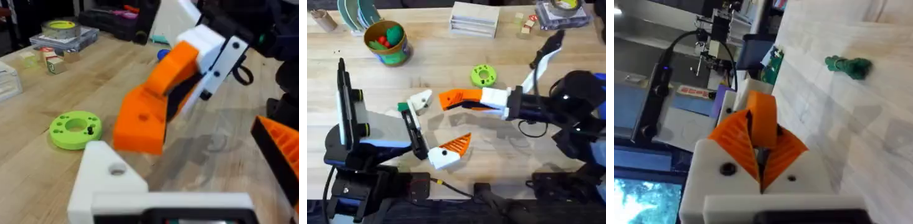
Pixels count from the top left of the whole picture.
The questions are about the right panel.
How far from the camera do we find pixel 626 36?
691.6cm

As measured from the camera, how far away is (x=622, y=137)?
9.341 feet

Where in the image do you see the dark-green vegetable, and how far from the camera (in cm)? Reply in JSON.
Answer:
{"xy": [848, 65], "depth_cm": 33.5}

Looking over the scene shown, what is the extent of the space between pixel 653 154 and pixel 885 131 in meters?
3.100

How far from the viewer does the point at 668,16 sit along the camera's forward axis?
712.3 cm

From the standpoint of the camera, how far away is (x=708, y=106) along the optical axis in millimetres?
3230

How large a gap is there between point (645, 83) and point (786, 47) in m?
2.792

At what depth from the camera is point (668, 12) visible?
709.4cm

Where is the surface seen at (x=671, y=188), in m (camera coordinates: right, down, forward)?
(-1.316, 1.103, 3.244)

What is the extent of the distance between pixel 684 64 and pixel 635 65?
138.7 centimetres

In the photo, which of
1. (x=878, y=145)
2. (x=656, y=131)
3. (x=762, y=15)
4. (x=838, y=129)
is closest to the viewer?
(x=878, y=145)

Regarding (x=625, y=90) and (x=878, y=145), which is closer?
(x=878, y=145)

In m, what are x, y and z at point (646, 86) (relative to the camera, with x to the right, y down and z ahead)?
(-1.511, -0.325, 2.887)

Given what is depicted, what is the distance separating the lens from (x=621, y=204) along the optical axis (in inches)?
123.37

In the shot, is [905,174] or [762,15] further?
[762,15]

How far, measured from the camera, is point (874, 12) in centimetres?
34.8

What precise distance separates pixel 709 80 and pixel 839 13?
21.535 feet

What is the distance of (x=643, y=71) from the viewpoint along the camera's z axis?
5.747 metres
